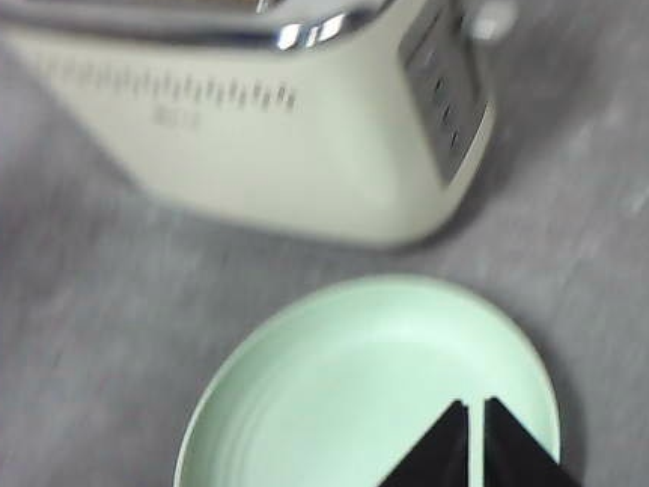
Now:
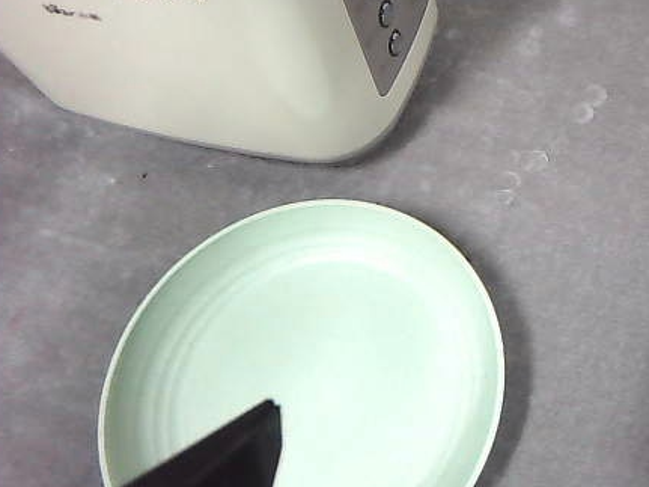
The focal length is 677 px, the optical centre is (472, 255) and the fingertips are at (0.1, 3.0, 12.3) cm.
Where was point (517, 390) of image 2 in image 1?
[572, 464]
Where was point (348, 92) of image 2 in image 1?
[413, 185]
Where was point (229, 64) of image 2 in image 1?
[310, 162]
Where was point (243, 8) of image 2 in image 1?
[326, 118]
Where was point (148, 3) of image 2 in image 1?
[243, 114]
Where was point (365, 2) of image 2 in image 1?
[430, 110]
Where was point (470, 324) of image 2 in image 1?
[526, 399]
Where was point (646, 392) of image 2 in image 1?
out of view
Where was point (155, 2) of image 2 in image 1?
[250, 113]
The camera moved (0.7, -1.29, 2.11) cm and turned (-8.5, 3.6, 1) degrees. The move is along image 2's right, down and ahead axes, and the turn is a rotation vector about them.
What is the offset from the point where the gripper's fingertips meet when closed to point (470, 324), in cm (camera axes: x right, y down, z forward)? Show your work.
In image 1: (526, 399)
Lens distortion: small
With the camera's turn undone = (526, 399) rotated by (8.5, -3.6, -1) degrees = (484, 296)
Shift in y = 296 - 324 = -28 px
Pixels from centre = 296 - 255 = 41 px
Depth = (focal length · move down - pixels from centre · move ahead) / shift = (677 · (-1.29) - 41 · 2.11) / (-28) = (-873.33 - 86.51) / (-28) = -959.84 / (-28) = 34.3 cm
Right of the camera = (x - centre x) · depth / focal length = (470 - 472) · 34.3 / 677 = -0.1 cm
Down from the camera = (y - centre y) · depth / focal length = (324 - 255) · 34.3 / 677 = 3.5 cm
From the fingertips = (right, down, depth) - fingertips = (-0.1, 3.5, 34.3) - (0.1, 3.0, 12.3) = (-0.2, 0.5, 22.0) cm
Would closing now pinch that exact spot? no
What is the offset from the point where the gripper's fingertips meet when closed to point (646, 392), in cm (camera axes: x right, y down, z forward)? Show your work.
In image 1: out of view, so can't triangulate
Depth by eye ≈ 33.1 cm
Right of the camera = (x - centre x) · depth / focal length = (646 - 472) · 33.1 / 677 = 8.5 cm
Down from the camera = (y - centre y) · depth / focal length = (392 - 255) · 33.1 / 677 = 6.7 cm
From the fingertips = (right, down, depth) - fingertips = (8.5, 6.7, 33.1) - (0.1, 3.0, 12.3) = (8.4, 3.7, 20.8) cm
Would closing now pinch that exact spot? no
